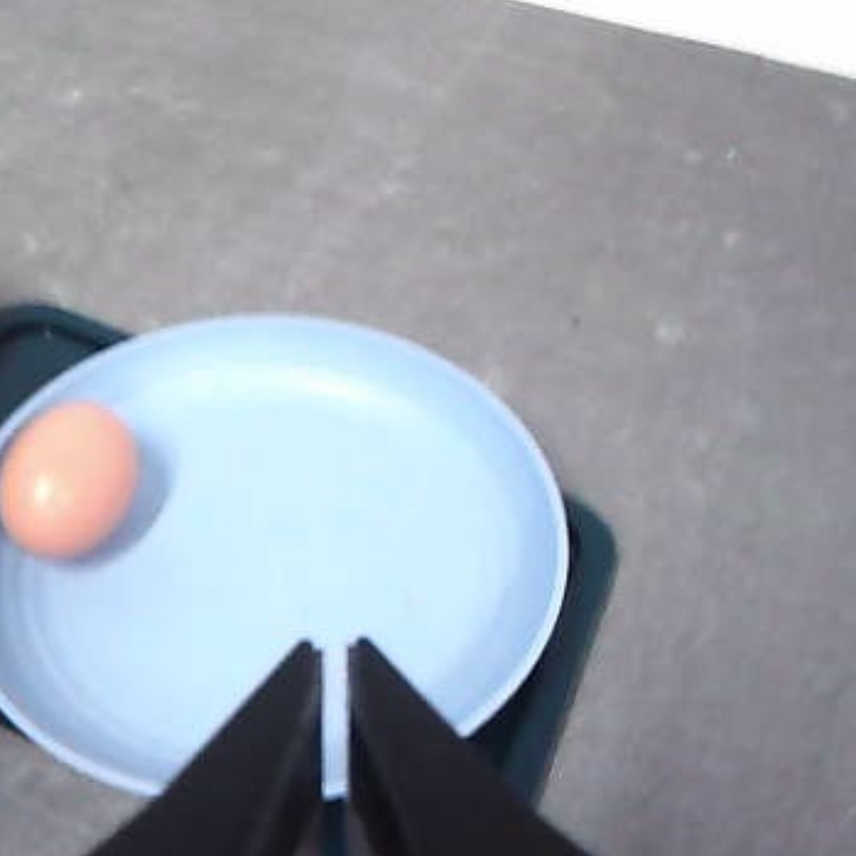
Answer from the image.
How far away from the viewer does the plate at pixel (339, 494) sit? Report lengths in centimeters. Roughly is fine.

roughly 40 cm

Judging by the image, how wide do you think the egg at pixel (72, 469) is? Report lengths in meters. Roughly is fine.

roughly 0.04 m

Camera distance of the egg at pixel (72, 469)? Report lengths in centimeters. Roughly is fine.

roughly 36 cm

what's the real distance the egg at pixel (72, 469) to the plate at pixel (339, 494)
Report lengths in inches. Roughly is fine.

roughly 4 in

